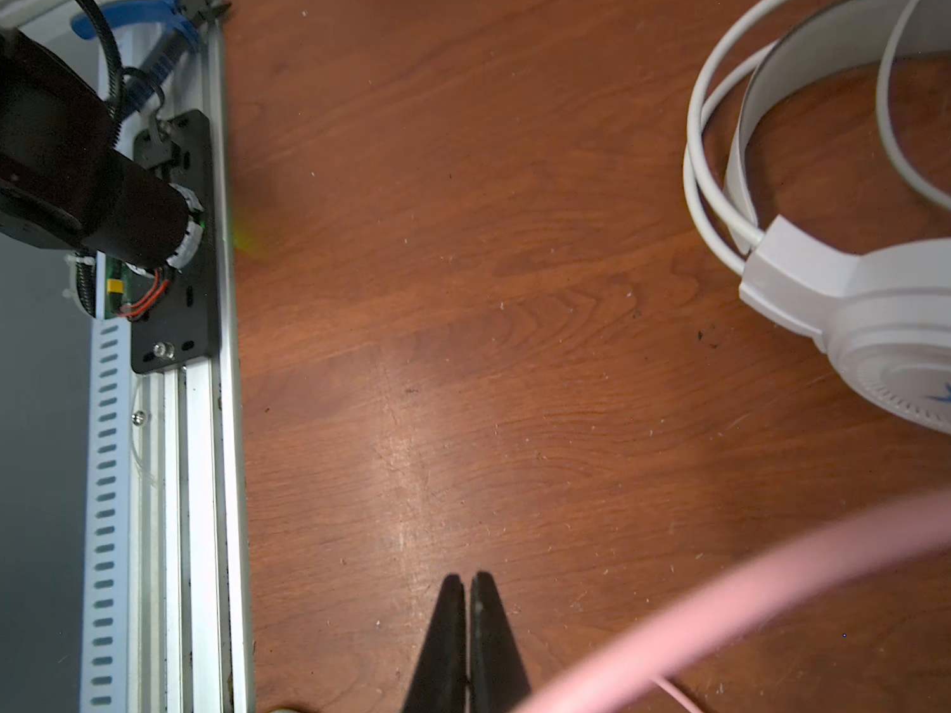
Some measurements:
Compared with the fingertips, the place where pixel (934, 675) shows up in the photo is lower.
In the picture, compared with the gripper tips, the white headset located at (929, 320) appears higher.
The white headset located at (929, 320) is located 176 millimeters from the end effector's fingertips.
